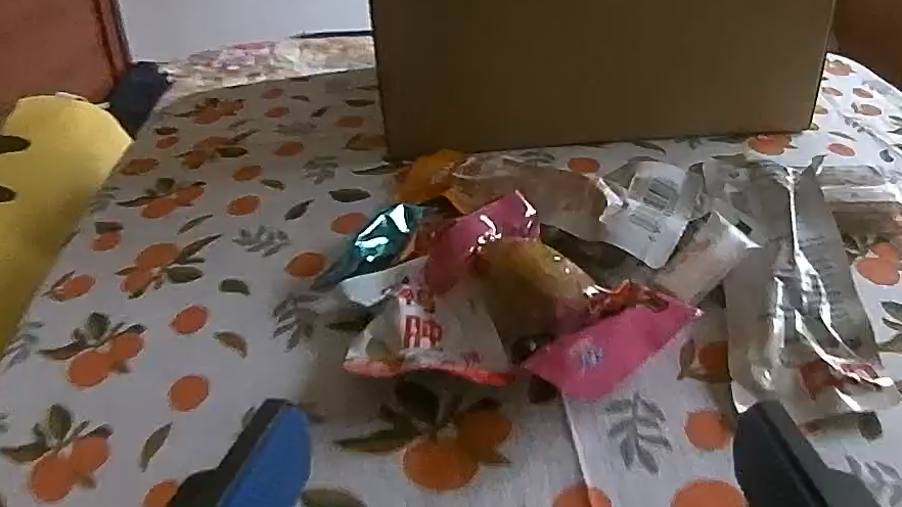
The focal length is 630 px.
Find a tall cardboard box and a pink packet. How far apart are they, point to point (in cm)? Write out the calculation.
Tall cardboard box: pixel (521, 31), depth ≈ 35.1 cm
Pink packet: pixel (509, 215), depth ≈ 29.6 cm
Offset in the image plane ≈ 11.0 cm
Depth offset = 35.1 − 29.6 = 5.5 cm
Straight-line distance = √(offset in the image plane² + depth offset²) = √(11.0² + 5.5²) = 12.3 cm
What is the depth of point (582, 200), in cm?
30.7
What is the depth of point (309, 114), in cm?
45.3
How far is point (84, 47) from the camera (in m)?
0.902
